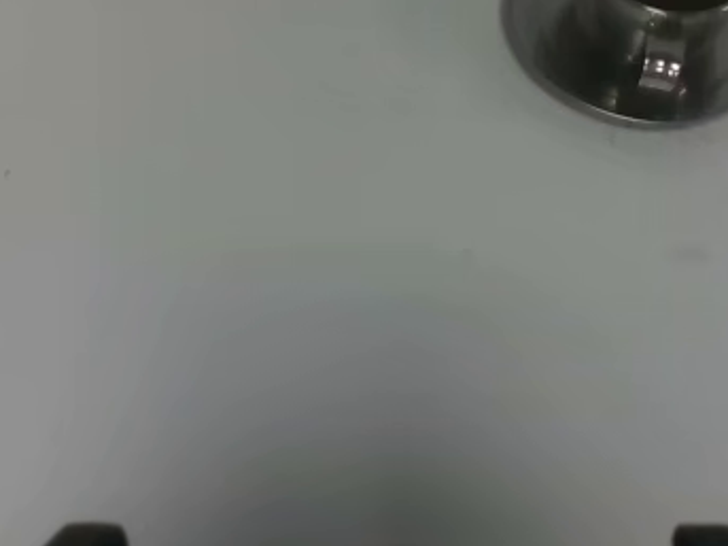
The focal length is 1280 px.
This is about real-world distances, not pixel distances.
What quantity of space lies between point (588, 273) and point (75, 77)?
7.58 inches

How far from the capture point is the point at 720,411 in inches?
15.76

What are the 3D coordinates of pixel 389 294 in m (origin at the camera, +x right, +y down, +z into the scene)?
(0.008, 0.007, 0.416)

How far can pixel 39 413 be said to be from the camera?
0.383m

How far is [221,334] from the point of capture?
40.3 cm

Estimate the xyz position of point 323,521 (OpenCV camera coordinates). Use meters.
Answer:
(-0.012, 0.071, 0.370)

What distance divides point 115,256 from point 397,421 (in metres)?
0.107

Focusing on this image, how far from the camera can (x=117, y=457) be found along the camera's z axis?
37.6 centimetres

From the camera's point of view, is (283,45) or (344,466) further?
(283,45)

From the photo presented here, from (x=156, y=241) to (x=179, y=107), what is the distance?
5.8 centimetres

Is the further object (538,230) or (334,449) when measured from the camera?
(538,230)

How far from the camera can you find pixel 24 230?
419 millimetres

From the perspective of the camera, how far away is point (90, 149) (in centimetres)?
43.9

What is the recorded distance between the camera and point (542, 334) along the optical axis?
41.2 centimetres

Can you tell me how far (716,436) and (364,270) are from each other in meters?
0.122

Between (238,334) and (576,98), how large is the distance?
0.498 ft

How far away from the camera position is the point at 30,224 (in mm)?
420

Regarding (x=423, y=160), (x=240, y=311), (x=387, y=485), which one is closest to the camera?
(x=387, y=485)

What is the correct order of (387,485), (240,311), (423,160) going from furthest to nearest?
(423,160) > (240,311) > (387,485)

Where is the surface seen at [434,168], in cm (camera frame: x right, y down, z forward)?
(2.4, -3.6, 44.7)

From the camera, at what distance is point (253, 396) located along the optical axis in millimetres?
391

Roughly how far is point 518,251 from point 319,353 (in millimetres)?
78
